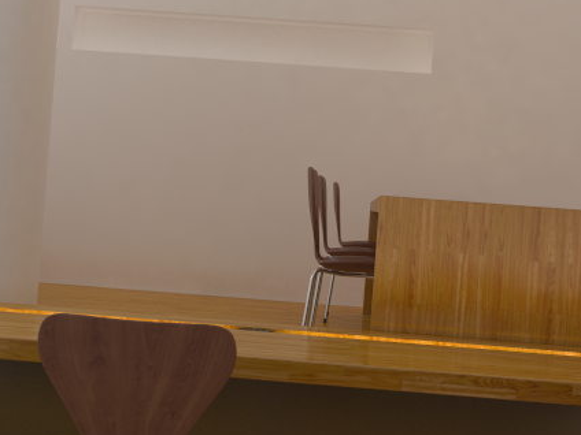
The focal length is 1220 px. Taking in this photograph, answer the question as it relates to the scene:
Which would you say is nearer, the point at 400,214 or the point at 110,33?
the point at 400,214

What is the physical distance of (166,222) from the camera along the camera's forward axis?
23.3ft

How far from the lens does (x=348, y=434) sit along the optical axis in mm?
3354

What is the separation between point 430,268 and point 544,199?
148 inches

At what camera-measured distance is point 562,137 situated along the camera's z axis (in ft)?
22.9

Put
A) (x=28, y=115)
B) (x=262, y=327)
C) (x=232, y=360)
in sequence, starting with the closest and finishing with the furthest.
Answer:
1. (x=232, y=360)
2. (x=262, y=327)
3. (x=28, y=115)

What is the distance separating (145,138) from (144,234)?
562 millimetres

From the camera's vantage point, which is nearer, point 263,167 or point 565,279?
point 565,279

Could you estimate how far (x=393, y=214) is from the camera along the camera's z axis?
3.40 meters

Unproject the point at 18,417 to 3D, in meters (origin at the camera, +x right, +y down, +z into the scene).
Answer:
(-0.76, 0.56, 3.41)

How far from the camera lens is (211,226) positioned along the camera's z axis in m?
7.10

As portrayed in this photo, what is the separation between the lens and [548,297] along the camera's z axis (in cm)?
337

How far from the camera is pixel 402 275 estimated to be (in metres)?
3.40

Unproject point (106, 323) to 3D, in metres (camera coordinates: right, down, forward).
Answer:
(-0.36, 0.20, 2.36)

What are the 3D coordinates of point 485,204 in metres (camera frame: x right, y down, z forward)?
(0.54, -0.04, 3.38)

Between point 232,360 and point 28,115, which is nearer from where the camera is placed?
point 232,360

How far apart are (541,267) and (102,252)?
13.7 ft

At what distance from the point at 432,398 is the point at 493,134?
3.87m

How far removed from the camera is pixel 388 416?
3.35 m

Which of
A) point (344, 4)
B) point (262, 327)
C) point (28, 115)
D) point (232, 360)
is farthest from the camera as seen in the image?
point (344, 4)

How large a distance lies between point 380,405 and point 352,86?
392 cm

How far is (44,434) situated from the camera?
11.2ft

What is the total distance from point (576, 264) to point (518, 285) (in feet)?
0.55
